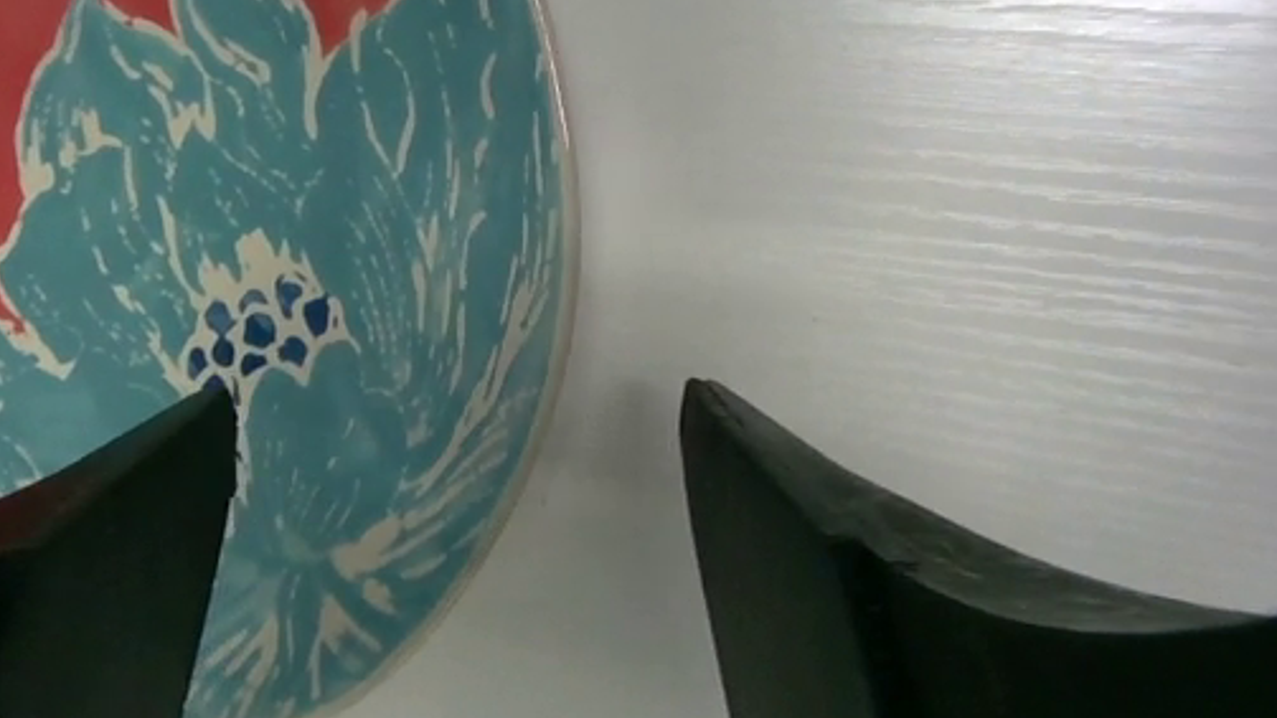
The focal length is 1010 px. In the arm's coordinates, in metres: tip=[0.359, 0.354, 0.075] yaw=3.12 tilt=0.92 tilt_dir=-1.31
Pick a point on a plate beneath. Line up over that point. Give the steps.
Plate beneath: at (118, 77)
Going straight down, the gripper lands at: (502, 395)
Gap right in the image ≈ -0.081 m
Gap up in the image ≈ 0.060 m
Image right, in the arm's axes = (cos(yaw), sin(yaw)) = (cos(3.12), sin(3.12)) = (-1.000, 0.022)
Image up, in the arm's axes = (-sin(yaw), cos(yaw)) = (-0.022, -1.000)
Move = gap right × image right + gap up × image up = -0.081 × (-1.000, 0.022) + 0.060 × (-0.022, -1.000) = (0.080, -0.062) m
New position = tip + move = (0.359, 0.354) + (0.080, -0.062) = (0.439, 0.292) m
Length of the move = √(0.080² + (-0.062)²) = 0.101 m
Lined up to begin with (within 0.02 m)? 0.101 ≥ 0.02, so no
